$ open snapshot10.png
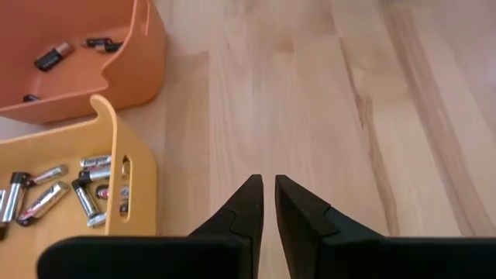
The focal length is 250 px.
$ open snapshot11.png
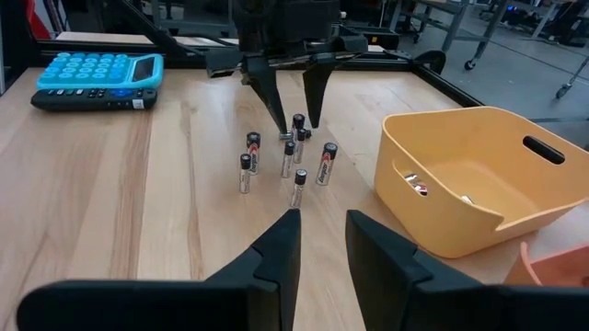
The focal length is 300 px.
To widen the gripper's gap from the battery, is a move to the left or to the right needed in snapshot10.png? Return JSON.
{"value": "right"}
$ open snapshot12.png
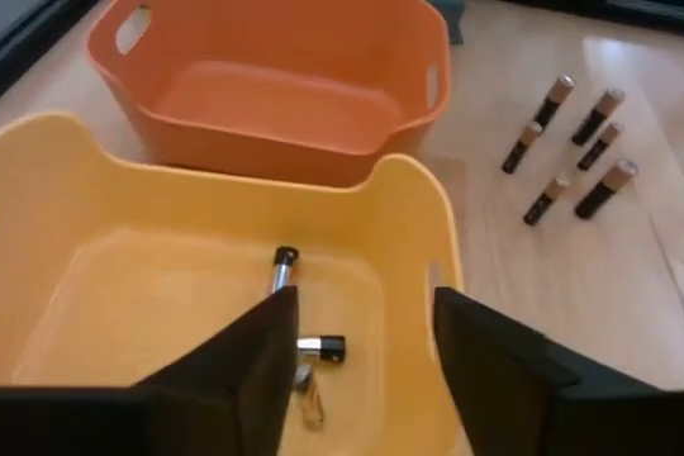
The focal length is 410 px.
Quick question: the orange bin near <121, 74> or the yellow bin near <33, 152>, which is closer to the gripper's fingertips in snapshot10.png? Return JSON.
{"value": "orange bin"}
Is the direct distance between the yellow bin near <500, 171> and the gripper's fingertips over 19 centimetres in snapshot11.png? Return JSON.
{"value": true}
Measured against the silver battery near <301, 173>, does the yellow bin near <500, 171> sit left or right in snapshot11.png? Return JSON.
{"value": "right"}
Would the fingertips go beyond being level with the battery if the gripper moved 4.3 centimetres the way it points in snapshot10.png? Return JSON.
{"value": false}
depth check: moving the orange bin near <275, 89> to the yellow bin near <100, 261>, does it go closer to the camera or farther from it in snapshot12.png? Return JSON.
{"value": "closer"}
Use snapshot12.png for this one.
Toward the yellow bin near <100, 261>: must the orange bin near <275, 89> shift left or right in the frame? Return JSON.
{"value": "left"}
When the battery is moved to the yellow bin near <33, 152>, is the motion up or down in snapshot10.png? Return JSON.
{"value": "up"}
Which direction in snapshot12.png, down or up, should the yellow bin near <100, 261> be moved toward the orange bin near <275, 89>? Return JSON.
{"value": "up"}
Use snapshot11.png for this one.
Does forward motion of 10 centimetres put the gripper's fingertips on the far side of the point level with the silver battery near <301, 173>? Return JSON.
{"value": false}
